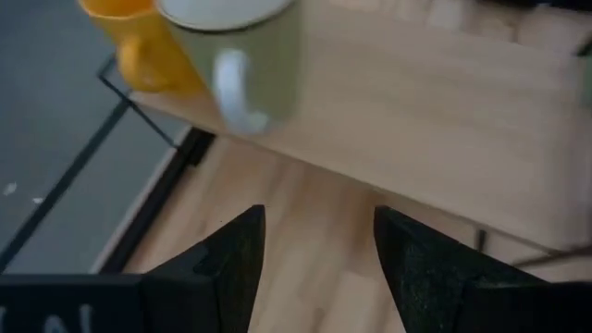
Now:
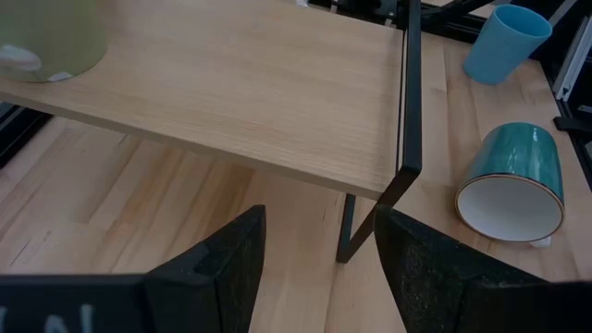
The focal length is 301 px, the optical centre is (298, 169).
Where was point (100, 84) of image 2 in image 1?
[303, 131]
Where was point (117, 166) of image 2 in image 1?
[278, 169]
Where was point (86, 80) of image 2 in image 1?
[292, 126]
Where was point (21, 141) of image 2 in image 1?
[207, 144]
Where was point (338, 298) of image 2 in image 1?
hidden
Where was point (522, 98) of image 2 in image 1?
out of view
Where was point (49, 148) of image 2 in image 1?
[226, 151]
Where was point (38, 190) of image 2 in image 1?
[224, 186]
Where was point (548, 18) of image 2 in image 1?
out of view
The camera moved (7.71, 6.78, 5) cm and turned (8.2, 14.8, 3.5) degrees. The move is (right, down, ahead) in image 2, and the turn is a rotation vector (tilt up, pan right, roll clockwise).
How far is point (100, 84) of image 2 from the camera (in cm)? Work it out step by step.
Match in image 1: (303, 131)
Lens distortion: small
Corrected for the turn = (303, 131) rotated by (-8.2, -14.8, -3.5) degrees = (223, 176)
Shift in x = 223 - 100 = 123 px
Pixels from centre = 223 - 298 = -75 px
Depth = (focal length * move right - pixels from centre * move ahead) / shift = (301 * 7.71 - (-75) * 5) / 123 = (2320.71 - (-375)) / 123 = 2695.71 / 123 = 21.9 cm
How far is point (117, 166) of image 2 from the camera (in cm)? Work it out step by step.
Match in image 1: (278, 169)
Lens distortion: small
Corrected for the turn = (278, 169) rotated by (-8.2, -14.8, -3.5) degrees = (197, 218)
Shift in x = 197 - 117 = 80 px
Pixels from centre = 197 - 298 = -101 px
Depth = (focal length * move right - pixels from centre * move ahead) / shift = (301 * 7.71 - (-101) * 5) / 80 = (2320.71 - (-505)) / 80 = 2825.71 / 80 = 35.3 cm
